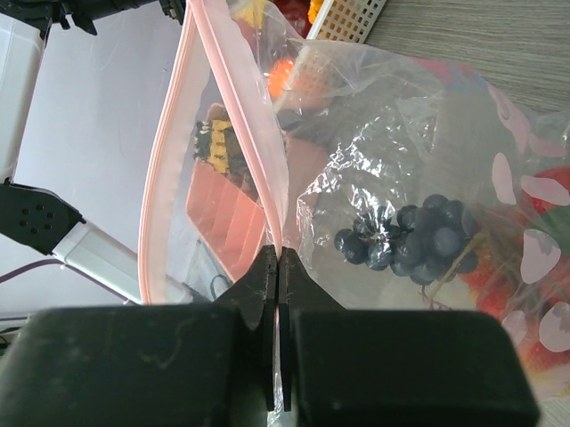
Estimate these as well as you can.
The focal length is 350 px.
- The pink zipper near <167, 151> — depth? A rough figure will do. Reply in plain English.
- Somewhere near 124 mm.
